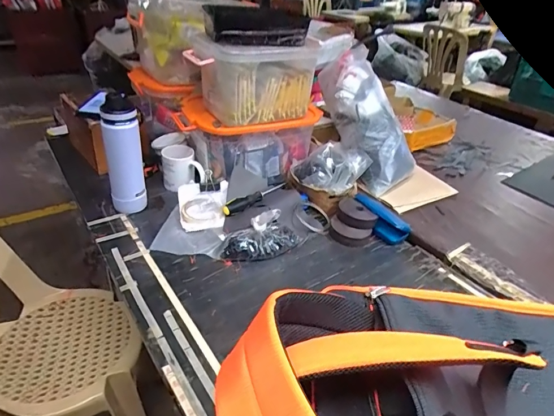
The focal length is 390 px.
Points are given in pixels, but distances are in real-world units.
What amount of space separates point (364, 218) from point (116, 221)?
1.868 ft

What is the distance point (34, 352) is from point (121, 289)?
44.1 centimetres

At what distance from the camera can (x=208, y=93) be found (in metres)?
0.923

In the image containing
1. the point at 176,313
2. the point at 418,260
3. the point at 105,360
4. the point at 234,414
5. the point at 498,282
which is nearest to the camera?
the point at 234,414

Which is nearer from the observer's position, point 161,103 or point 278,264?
point 278,264

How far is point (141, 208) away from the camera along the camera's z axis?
915mm

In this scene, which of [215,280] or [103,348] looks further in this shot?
[103,348]

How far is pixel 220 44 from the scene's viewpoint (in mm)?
788

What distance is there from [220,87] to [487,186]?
0.801 meters

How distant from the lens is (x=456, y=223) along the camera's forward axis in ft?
3.095

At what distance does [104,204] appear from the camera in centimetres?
92.3

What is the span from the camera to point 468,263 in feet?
2.681

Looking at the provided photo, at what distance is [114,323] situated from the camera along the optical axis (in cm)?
103.9

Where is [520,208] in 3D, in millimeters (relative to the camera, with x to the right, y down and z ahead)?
(656, 1, 1041)

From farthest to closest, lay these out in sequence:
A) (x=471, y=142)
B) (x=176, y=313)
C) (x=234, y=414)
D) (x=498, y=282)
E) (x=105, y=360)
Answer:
(x=471, y=142) → (x=105, y=360) → (x=498, y=282) → (x=176, y=313) → (x=234, y=414)

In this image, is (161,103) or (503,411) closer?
(503,411)

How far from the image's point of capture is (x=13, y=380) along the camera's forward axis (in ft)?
2.897

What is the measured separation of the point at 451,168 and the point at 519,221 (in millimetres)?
250

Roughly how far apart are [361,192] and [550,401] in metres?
0.621

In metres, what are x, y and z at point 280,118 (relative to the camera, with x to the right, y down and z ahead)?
(0.009, -0.217, 0.943)

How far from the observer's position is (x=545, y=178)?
3.763 feet

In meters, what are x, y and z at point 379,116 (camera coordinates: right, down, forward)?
(0.265, -0.239, 1.006)

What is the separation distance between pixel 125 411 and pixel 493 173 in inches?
47.82
